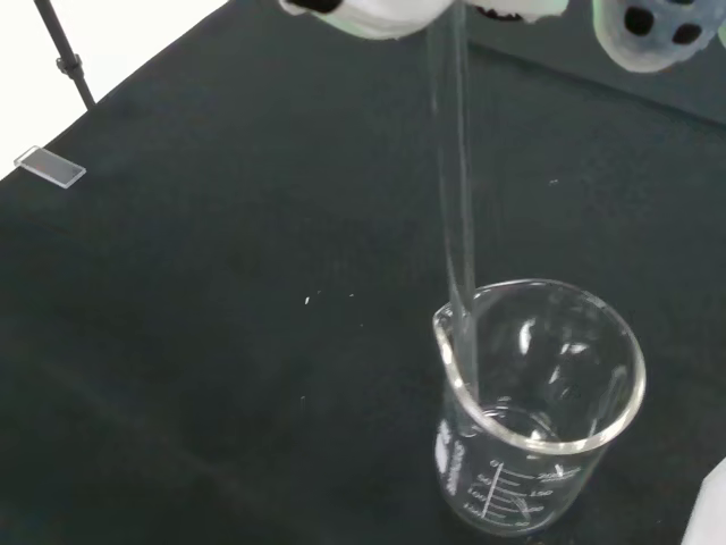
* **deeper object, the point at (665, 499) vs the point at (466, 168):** the point at (466, 168)
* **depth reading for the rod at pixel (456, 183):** 0.42 m
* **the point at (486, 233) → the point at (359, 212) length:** 0.08 m
